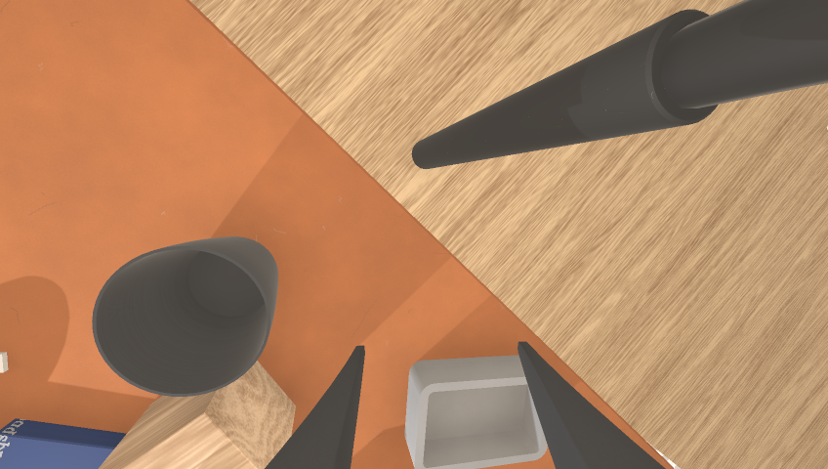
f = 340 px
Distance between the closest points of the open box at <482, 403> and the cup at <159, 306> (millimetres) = 118
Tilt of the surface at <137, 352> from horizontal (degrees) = 86
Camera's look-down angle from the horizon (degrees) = 74
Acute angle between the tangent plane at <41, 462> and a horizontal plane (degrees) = 0
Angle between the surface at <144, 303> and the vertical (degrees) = 5
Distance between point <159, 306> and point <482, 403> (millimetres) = 247
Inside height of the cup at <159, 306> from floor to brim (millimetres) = 78
